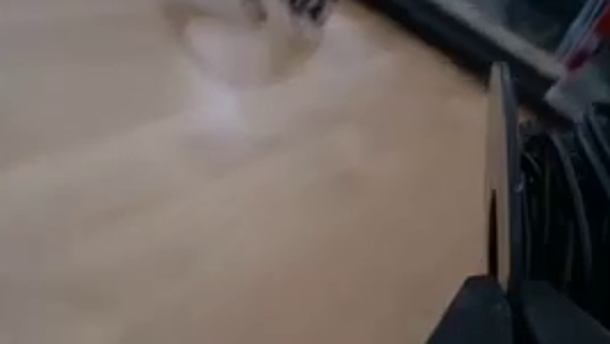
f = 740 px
From the lens, the spot at (561, 217) is about 120 mm away.
The camera's distance to the spot at (372, 137) is greater than its distance to the spot at (114, 130) by 93 mm.
From where the picture was taken, the spot at (599, 192) is about 120 mm away.
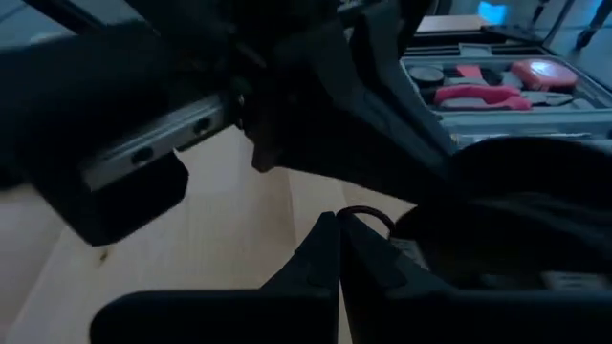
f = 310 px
From the lens, the spot at (275, 252) is about 220 mm away.
The camera's distance to the spot at (529, 38) is greater than its distance to the spot at (444, 87) by 88 mm.
From where the picture was taken, the spot at (592, 76) is about 346 mm away.
